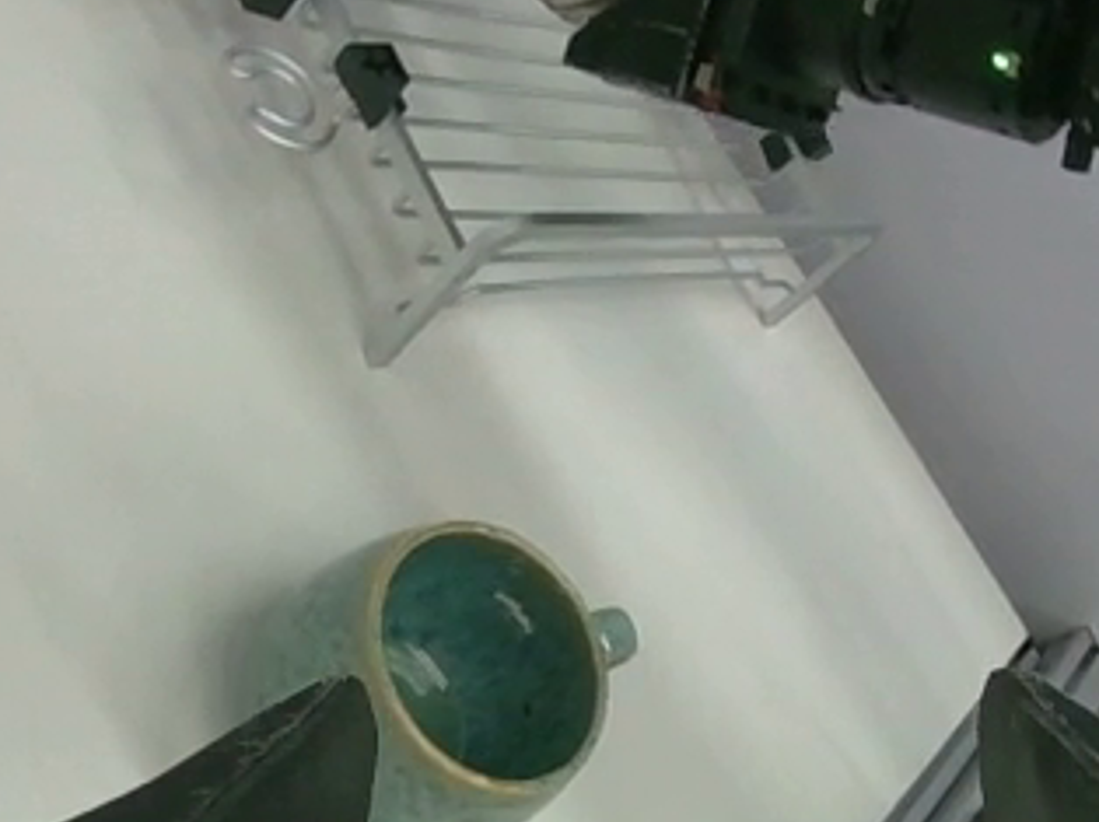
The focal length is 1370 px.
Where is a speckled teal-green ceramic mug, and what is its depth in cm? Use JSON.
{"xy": [484, 662], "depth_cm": 47.5}
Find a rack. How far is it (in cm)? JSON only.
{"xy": [460, 131], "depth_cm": 66.2}
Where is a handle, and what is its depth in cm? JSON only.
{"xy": [617, 634], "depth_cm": 49.4}
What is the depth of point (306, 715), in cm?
12.8
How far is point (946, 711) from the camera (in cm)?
75.2
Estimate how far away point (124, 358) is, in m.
0.481
